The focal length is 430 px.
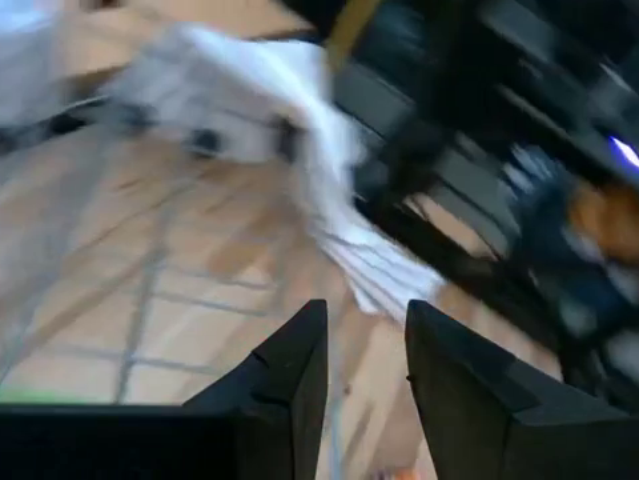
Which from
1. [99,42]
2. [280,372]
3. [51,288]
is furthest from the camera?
[99,42]

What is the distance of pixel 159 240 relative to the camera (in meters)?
0.474

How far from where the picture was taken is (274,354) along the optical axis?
0.074 meters

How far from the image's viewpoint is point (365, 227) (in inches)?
24.74

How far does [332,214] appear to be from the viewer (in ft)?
1.783

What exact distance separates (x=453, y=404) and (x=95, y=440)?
57mm

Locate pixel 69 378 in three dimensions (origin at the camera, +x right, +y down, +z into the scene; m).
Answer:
(-0.202, 0.111, 0.342)

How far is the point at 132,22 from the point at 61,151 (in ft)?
1.164

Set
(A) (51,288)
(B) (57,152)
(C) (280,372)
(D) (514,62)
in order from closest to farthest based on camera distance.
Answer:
(C) (280,372), (A) (51,288), (B) (57,152), (D) (514,62)

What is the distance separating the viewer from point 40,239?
41.0 centimetres

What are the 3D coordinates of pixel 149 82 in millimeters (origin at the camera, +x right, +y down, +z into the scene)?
(-211, -196, 531)

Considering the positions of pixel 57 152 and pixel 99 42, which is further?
pixel 99 42

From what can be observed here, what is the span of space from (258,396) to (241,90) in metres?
0.532

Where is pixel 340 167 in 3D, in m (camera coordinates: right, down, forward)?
(0.023, -0.081, 0.485)

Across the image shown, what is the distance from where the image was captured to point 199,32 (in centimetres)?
47.7

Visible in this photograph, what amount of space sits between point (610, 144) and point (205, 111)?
905mm

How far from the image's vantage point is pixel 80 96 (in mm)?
553

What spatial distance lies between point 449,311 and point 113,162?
491 millimetres

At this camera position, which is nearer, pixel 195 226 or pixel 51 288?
pixel 51 288

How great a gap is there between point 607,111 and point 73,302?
1.178 meters

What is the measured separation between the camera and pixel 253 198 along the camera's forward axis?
1.950 ft

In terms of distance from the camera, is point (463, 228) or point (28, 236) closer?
point (28, 236)

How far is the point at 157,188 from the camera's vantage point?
52.5 cm
